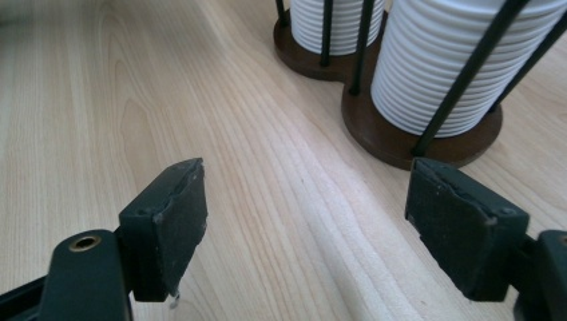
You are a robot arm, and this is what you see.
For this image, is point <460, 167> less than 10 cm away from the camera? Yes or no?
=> No.
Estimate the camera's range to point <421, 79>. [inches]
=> Its depth is about 6.1 in.
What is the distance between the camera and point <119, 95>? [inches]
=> It's about 9.9 in away.
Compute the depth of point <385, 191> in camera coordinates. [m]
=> Around 0.184 m.
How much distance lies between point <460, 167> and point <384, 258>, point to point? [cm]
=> Approximately 8.1 cm.
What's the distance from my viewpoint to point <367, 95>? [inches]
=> I'd say 8.3 in.
